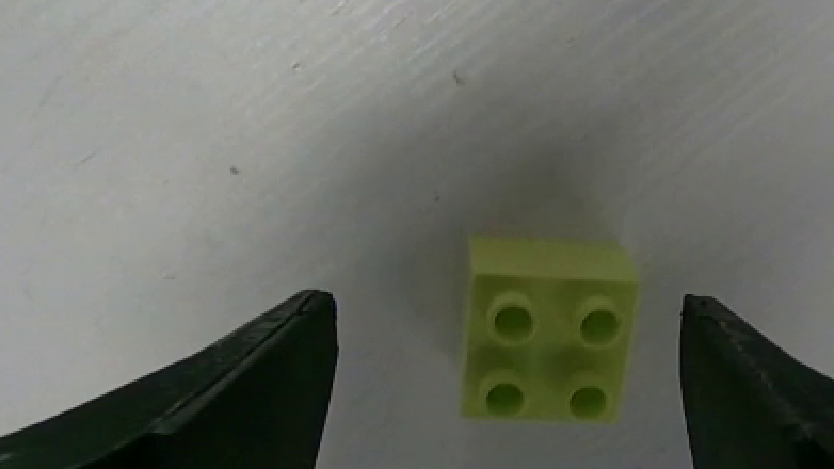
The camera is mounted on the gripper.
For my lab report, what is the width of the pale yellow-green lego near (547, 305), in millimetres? 31 mm or so.
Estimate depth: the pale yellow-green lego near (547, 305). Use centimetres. 15.5 cm or so.
